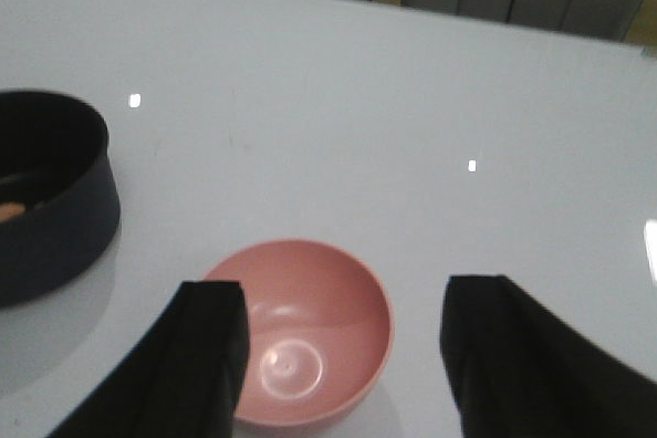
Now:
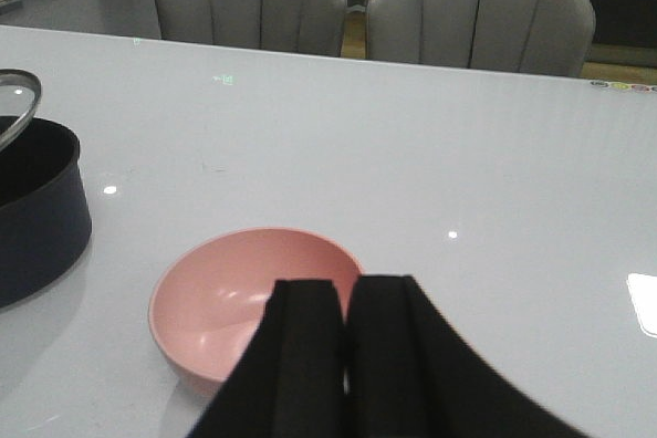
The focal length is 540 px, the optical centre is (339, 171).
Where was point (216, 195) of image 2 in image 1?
[242, 176]
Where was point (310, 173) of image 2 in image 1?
[338, 153]
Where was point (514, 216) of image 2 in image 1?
[547, 218]
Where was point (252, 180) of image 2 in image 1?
[279, 160]
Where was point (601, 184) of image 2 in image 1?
[642, 182]
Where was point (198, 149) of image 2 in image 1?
[225, 118]
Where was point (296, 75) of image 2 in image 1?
[328, 25]
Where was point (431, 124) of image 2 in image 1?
[468, 96]
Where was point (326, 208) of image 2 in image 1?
[353, 198]
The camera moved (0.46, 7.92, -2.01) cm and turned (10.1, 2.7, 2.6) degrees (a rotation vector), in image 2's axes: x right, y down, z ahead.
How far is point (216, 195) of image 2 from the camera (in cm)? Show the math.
Match in image 1: (242, 176)
Lens distortion: small
Without the rotation = (242, 176) rotated by (-10.1, -2.7, -2.6) degrees = (216, 278)
Disparity in y = 278 - 195 = 83 px
Pixels from centre = 278 - 171 = 107 px
Depth = (focal length · move down - pixels from centre · move ahead) / disparity = (540 · 7.92 - 107 · (-2.01)) / 83 = (4276.8 - (-215.07)) / 83 = 4491.87 / 83 = 54.1 cm
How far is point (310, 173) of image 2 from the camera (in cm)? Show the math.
Match in image 1: (338, 153)
Lens distortion: small
Without the rotation = (338, 153) rotated by (-10.1, -2.7, -2.6) degrees = (314, 249)
Disparity in y = 249 - 173 = 76 px
Pixels from centre = 249 - 171 = 78 px
Depth = (focal length · move down - pixels from centre · move ahead) / disparity = (540 · 7.92 - 78 · (-2.01)) / 76 = (4276.8 - (-156.78)) / 76 = 4433.58 / 76 = 58.3 cm
